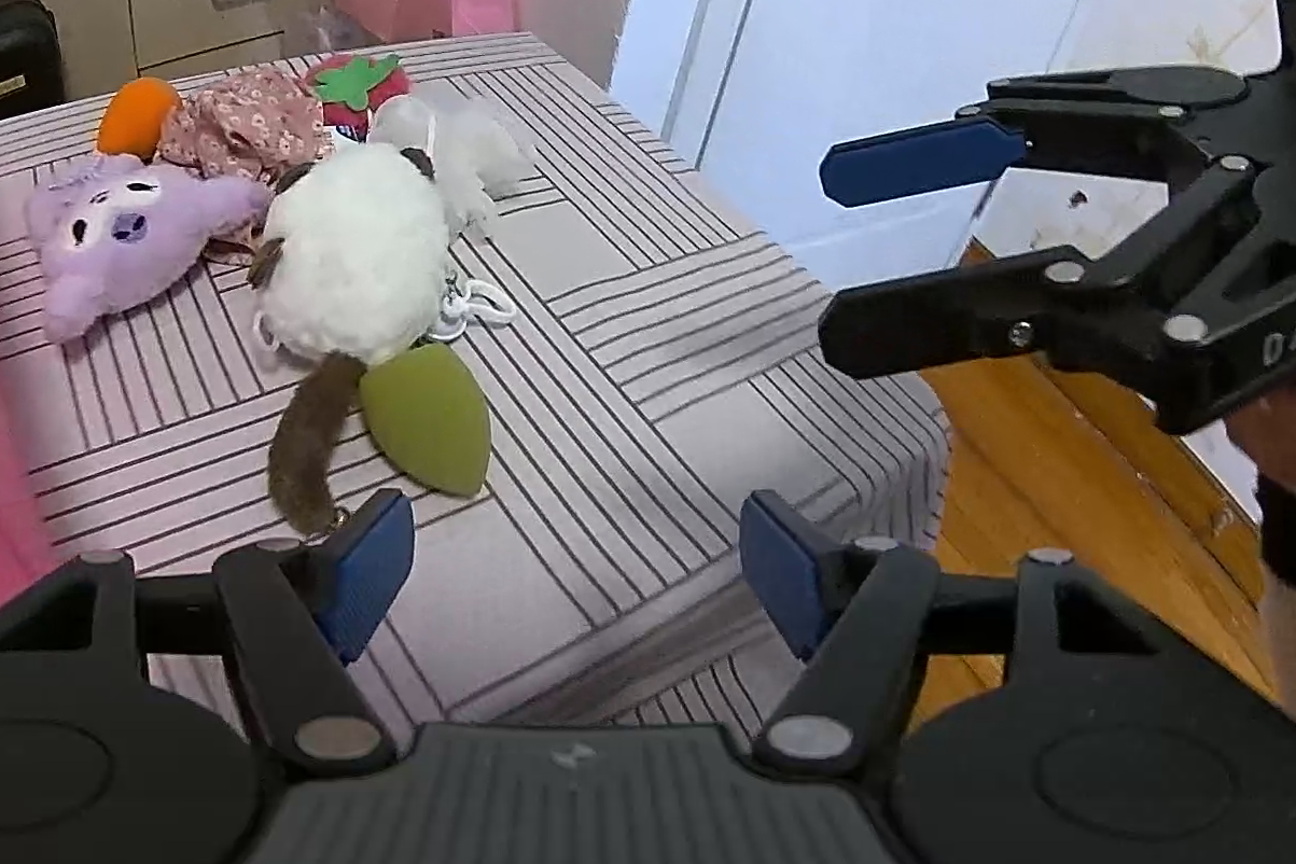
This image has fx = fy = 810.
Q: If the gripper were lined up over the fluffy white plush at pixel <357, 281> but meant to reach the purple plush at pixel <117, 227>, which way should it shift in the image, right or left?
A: left
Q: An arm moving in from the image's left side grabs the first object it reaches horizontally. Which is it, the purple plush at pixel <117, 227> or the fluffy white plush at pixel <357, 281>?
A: the purple plush
